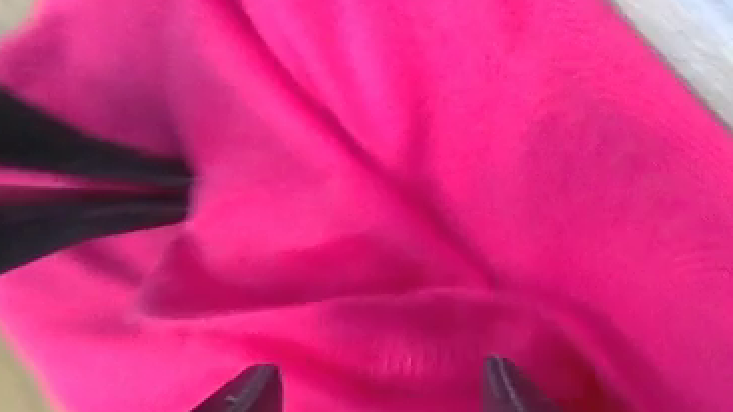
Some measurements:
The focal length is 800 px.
Give the horizontal offset in the image from the fingertips to the fabric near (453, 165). No need to be exact. 16 millimetres to the right
How far forward, along the gripper's axis, is the fabric from the tips of the jaws? No need to be exact. About 48 millimetres
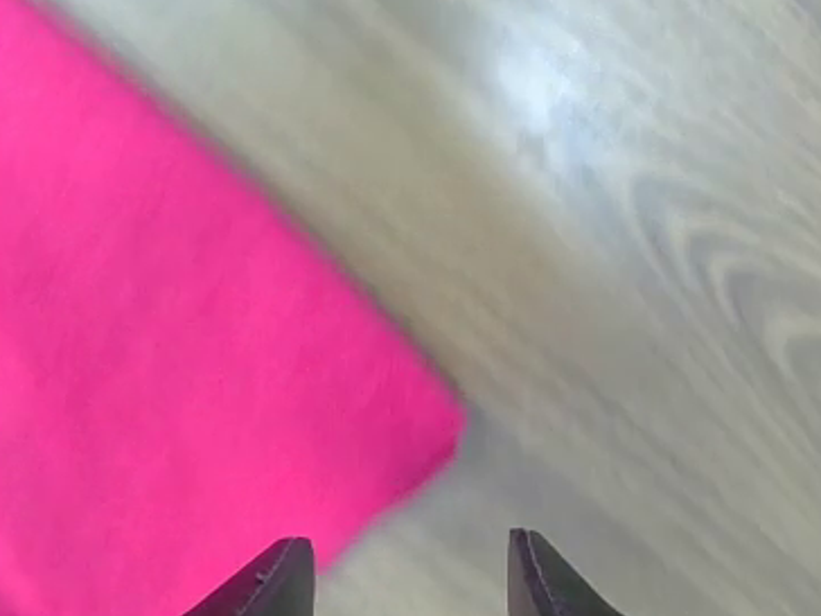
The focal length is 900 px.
Give the horizontal offset in the image from the fingertips to the magenta fabric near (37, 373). No need to be exact. 80 millimetres to the left
How far forward, along the gripper's axis, is the magenta fabric from the tips of the jaws? No need to be exact. About 51 millimetres
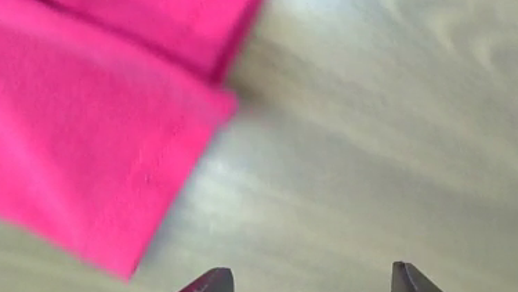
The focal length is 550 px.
Give the horizontal offset in the image from the fingertips to the magenta fabric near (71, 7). No need to be exact. 84 millimetres to the left
How far forward, along the gripper's axis, is the magenta fabric from the tips of the jaws? No need to be exact. About 91 millimetres
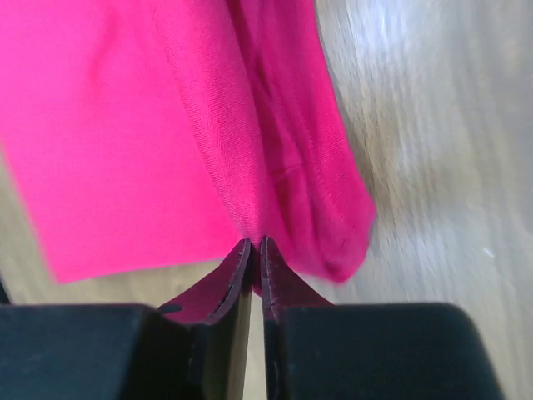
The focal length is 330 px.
Give the horizontal offset in the image from the fingertips to the magenta fabric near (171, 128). No need to be exact. 50 millimetres to the left
How far forward, along the gripper's axis, is the magenta fabric from the tips of the jaws? No need to be exact. About 73 millimetres
